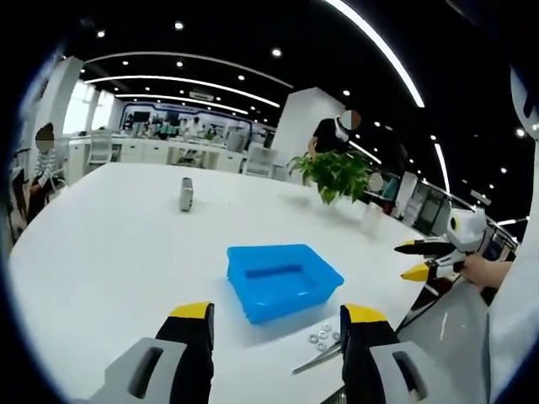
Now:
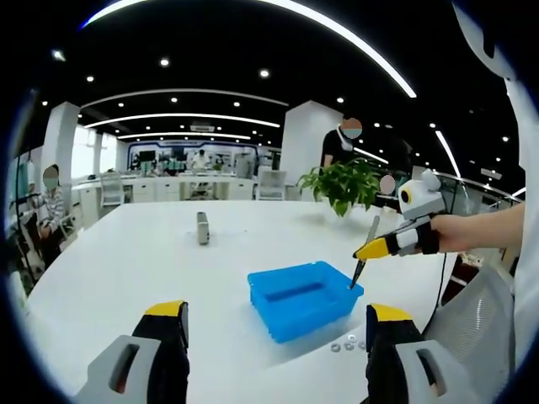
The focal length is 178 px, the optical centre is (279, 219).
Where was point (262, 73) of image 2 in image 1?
[274, 52]
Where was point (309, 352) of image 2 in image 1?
[283, 336]
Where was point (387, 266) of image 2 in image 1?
[367, 259]
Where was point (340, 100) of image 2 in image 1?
[346, 93]
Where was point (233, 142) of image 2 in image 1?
[230, 115]
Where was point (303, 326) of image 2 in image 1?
[280, 309]
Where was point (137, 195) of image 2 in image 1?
[125, 155]
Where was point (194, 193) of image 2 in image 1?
[181, 159]
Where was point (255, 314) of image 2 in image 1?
[231, 290]
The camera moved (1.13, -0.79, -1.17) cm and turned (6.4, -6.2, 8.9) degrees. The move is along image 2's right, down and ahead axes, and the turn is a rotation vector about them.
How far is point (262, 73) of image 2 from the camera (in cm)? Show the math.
In image 1: (274, 52)
Lens distortion: too large to triangulate
Depth: about 199.5 cm
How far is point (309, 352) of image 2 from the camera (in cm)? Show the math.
In image 1: (283, 336)
Lens distortion: too large to triangulate
Depth: about 19.3 cm
